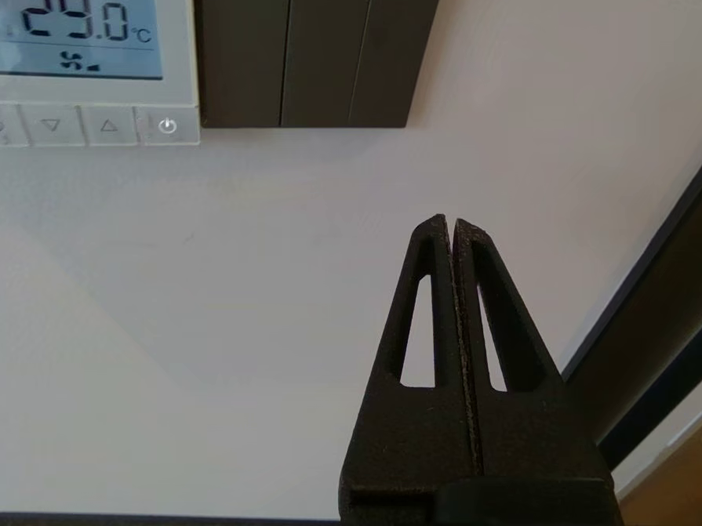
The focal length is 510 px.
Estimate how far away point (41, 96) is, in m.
0.157
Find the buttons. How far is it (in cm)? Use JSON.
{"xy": [50, 126], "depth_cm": 16.4}
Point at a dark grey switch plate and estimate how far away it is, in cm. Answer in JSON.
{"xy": [318, 40], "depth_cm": 18.1}
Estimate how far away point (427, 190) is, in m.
0.265
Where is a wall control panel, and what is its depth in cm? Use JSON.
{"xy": [50, 48], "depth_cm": 15.0}
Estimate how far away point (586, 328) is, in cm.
44.4
